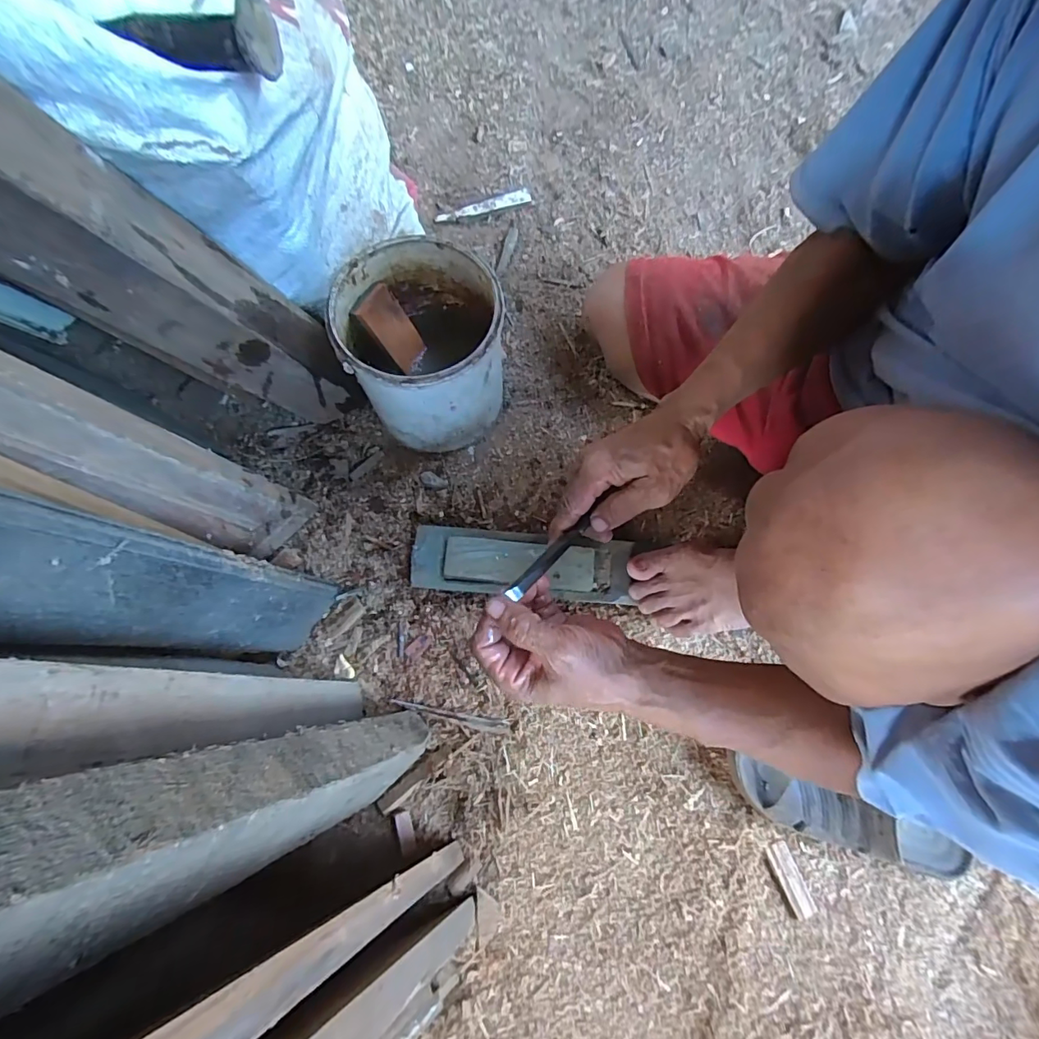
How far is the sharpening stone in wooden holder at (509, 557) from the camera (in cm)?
58.9
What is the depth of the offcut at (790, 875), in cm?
54.1
